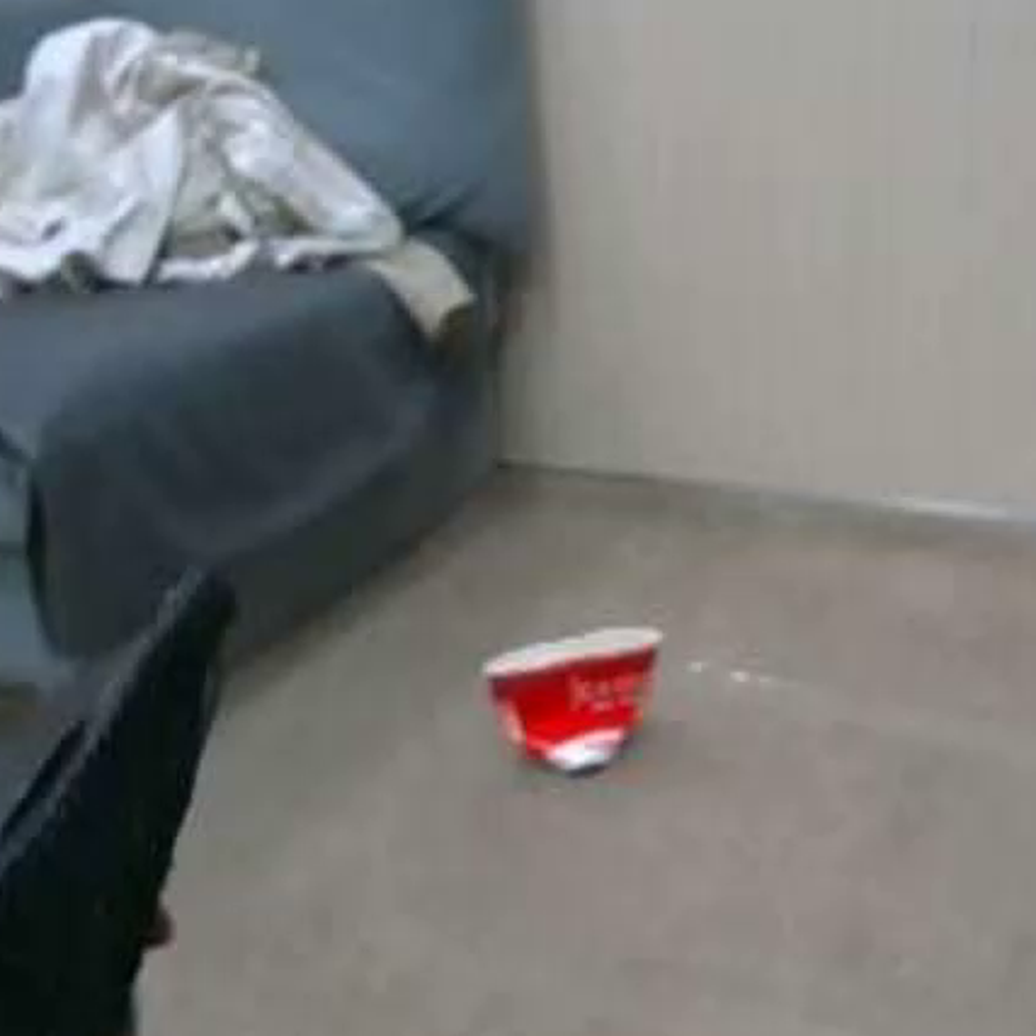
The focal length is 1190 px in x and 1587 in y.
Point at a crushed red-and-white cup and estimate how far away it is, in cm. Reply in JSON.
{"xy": [573, 695], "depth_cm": 103.3}
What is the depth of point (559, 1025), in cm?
78.8
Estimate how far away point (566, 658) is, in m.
1.027
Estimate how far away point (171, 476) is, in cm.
108.9
